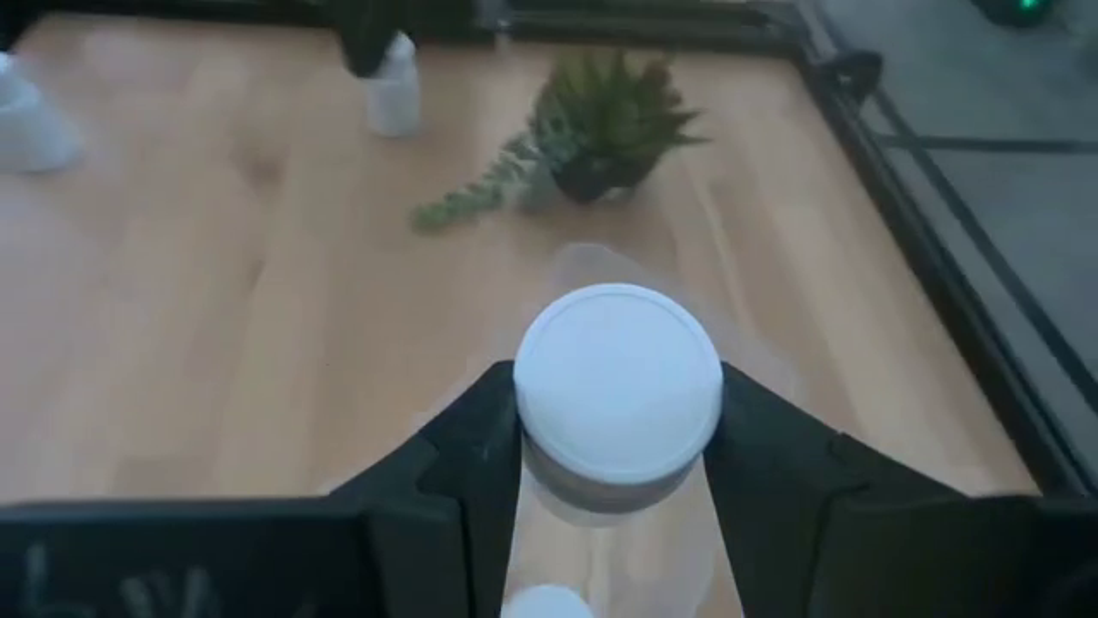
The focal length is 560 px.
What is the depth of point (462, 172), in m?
0.431
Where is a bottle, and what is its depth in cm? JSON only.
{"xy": [390, 86], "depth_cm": 40.8}
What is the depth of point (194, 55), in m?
0.473
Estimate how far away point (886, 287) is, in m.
0.416
